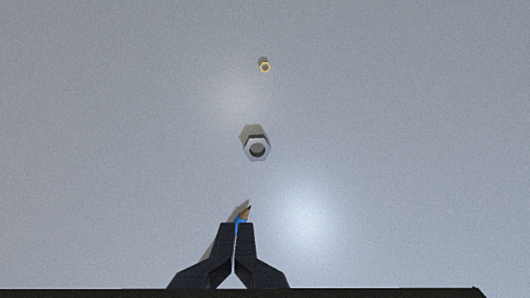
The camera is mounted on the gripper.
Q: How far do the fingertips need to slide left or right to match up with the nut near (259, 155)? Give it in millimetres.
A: 11 millimetres to the right
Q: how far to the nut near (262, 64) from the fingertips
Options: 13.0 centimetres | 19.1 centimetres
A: 19.1 centimetres
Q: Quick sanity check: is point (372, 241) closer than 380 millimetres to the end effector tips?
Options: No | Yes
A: Yes
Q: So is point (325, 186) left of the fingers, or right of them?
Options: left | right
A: right
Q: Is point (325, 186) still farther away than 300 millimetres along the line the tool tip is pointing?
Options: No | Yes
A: No
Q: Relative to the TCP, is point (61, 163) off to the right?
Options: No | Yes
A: No
